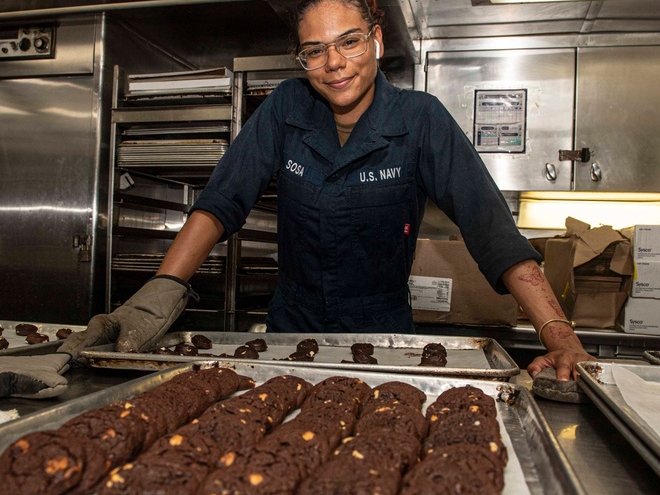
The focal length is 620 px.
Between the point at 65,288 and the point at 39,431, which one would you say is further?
the point at 65,288

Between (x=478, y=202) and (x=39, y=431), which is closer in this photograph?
(x=39, y=431)

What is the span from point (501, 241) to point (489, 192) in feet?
0.63

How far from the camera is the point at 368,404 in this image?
132 centimetres

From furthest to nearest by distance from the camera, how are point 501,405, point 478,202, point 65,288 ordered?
point 65,288
point 478,202
point 501,405

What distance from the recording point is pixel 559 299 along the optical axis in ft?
11.6

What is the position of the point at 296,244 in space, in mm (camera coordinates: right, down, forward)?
(-131, -12, 2402)

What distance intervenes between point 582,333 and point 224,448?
2.70 m

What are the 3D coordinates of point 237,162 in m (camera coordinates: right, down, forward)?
(-0.35, -0.32, 2.34)

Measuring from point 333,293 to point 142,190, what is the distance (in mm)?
2600

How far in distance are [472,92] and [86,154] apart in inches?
107

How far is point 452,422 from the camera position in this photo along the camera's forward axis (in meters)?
1.15

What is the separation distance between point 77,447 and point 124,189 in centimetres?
348

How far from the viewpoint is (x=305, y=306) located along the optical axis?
239cm

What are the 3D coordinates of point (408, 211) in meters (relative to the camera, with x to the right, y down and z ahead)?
(0.29, -0.14, 2.34)

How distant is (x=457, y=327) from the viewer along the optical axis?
346 cm

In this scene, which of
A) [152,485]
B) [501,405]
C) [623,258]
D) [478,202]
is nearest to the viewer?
[152,485]

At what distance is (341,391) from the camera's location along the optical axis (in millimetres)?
1363

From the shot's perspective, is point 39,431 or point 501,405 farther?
point 501,405

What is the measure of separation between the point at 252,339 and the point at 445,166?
91 cm

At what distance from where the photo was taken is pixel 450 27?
4.35 metres

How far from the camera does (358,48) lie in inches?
82.0

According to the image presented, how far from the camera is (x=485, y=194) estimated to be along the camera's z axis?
80.2 inches
